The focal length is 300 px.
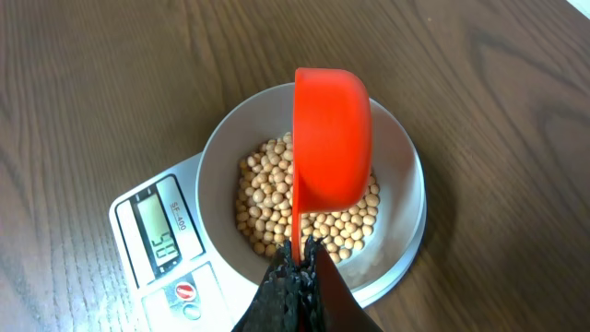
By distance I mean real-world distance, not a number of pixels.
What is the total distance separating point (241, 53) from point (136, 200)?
16.7 centimetres

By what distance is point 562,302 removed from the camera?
20.5 cm

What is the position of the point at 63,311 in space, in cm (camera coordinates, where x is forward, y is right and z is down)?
(22.2, -17.2, 11.0)

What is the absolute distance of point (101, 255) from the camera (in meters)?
0.23

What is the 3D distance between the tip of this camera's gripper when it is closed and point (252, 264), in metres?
0.07

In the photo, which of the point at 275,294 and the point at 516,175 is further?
the point at 516,175

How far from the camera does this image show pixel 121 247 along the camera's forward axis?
221mm

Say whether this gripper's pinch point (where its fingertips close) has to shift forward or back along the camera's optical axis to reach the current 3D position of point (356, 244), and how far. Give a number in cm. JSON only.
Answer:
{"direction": "forward", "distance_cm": 8.8}

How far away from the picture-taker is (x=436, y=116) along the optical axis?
25.8 centimetres

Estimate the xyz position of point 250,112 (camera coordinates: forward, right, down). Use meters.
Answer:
(0.181, -0.025, -0.032)

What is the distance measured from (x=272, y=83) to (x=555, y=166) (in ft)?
0.81

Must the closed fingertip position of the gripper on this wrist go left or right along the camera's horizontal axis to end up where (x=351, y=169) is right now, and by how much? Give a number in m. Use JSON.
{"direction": "right", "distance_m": 0.020}

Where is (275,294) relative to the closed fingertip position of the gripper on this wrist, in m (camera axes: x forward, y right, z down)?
(-0.025, -0.004, -0.004)

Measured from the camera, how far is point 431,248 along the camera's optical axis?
222mm

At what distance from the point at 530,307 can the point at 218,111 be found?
284 millimetres

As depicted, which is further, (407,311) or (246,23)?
(246,23)

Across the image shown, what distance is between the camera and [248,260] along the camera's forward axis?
0.543 ft

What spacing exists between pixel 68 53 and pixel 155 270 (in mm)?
253

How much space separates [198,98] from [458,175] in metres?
0.24

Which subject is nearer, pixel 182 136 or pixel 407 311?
pixel 407 311

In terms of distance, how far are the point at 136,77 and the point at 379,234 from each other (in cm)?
26.7

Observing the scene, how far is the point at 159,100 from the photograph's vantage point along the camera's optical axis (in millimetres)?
281

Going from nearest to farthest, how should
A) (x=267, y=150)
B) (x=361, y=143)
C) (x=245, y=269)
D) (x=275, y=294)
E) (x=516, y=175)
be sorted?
(x=275, y=294) < (x=361, y=143) < (x=245, y=269) < (x=267, y=150) < (x=516, y=175)

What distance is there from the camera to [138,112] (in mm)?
278

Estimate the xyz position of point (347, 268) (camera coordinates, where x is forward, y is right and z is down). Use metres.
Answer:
(0.172, 0.032, 0.060)

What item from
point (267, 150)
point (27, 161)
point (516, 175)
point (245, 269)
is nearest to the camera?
point (245, 269)

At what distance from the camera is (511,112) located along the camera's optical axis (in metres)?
0.26
